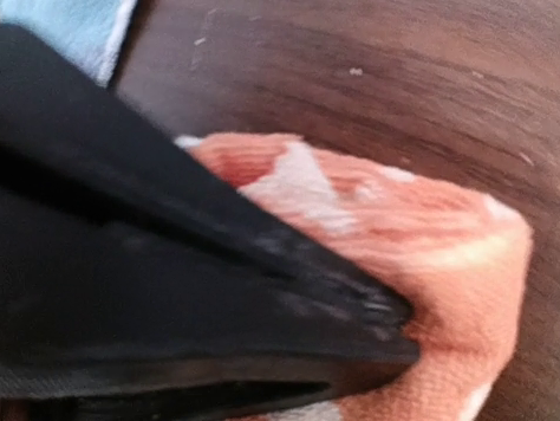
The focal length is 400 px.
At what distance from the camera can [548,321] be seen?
71 mm

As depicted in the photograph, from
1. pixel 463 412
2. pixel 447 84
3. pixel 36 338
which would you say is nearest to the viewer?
pixel 36 338

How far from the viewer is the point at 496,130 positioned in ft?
0.241

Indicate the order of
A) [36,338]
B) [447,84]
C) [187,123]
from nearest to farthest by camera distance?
[36,338] < [447,84] < [187,123]

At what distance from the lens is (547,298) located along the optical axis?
0.071m

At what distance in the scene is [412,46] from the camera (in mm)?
79

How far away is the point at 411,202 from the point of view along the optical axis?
0.064 meters

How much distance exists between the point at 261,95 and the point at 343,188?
4.2 cm

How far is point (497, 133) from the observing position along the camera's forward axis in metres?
0.074

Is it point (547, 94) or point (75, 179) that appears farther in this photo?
point (547, 94)

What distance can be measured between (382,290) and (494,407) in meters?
0.053

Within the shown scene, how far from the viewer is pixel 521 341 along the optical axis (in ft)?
0.244

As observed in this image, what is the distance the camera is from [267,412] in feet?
0.198

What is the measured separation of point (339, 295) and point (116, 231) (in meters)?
0.030

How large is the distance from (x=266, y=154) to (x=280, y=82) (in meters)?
0.031

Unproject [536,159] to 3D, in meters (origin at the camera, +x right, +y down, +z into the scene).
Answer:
(0.053, -0.011, 0.070)

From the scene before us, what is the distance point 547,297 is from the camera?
0.234 feet

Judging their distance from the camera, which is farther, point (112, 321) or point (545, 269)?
point (545, 269)

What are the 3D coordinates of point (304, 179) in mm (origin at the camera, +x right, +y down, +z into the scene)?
(4, -5, 68)

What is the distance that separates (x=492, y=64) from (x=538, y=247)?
0.129 ft

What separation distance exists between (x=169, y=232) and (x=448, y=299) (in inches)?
1.66

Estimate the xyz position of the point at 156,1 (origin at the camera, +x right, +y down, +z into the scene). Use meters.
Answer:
(-0.038, -0.065, 0.110)

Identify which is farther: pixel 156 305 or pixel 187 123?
pixel 187 123
